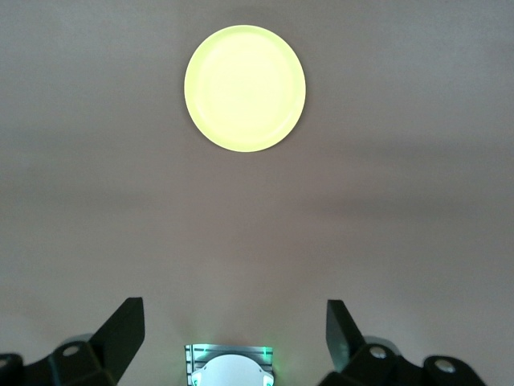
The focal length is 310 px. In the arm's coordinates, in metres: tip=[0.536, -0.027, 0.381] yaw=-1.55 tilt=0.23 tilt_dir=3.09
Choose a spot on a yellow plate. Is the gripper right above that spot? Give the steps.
Yellow plate: at (245, 80)
Going straight down, the gripper lands at: (253, 152)
Offset right in the image ≈ -0.012 m
Offset up in the image ≈ 0.114 m
Image right, in the arm's axes = (cos(yaw), sin(yaw)) = (cos(-1.55), sin(-1.55)) = (0.021, -1.000)
Image up, in the arm's axes = (-sin(yaw), cos(yaw)) = (1.000, 0.021)
Move = offset right * image right + offset up * image up = -0.012 * (0.021, -1.000) + 0.114 * (1.000, 0.021) = (0.114, 0.014) m
Target = tip + move = (0.536, -0.027) + (0.114, 0.014) = (0.650, -0.013) m
Length of the move = sqrt(0.114^2 + 0.014^2) = 0.115 m
Lined up (within 0.02 m)? 0.115 >= 0.02, so no
